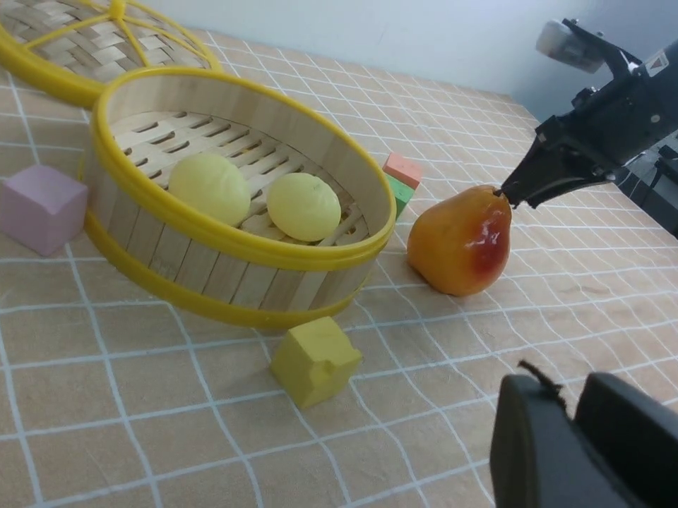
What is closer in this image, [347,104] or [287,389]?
[287,389]

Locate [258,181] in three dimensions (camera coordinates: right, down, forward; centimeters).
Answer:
(-6.2, -5.6, 49.4)

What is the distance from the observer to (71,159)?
1.479 feet

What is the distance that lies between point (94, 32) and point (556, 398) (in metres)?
0.552

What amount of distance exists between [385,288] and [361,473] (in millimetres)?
184

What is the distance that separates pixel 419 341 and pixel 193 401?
0.636 ft

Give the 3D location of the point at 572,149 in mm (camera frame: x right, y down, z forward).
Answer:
(180, -80, 503)

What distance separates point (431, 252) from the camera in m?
0.517

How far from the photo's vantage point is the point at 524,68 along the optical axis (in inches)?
43.88

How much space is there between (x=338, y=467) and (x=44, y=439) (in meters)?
0.151

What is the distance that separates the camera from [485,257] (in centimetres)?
50.9

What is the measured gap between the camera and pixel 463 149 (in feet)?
2.758

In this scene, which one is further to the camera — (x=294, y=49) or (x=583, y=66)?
(x=294, y=49)

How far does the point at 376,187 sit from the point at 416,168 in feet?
0.407

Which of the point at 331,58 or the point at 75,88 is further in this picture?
the point at 331,58

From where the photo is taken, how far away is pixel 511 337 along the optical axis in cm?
53.5

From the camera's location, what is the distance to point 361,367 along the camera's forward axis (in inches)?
16.66

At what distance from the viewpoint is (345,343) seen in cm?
38.0

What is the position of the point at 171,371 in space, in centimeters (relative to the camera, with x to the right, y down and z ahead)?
(-9.2, 6.5, 34.6)

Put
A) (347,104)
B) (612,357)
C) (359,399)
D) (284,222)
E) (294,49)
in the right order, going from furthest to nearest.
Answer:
(294,49), (347,104), (612,357), (284,222), (359,399)

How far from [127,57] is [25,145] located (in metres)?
0.151

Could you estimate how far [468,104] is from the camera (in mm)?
1014

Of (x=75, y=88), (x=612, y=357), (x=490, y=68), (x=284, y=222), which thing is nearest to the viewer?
(x=284, y=222)
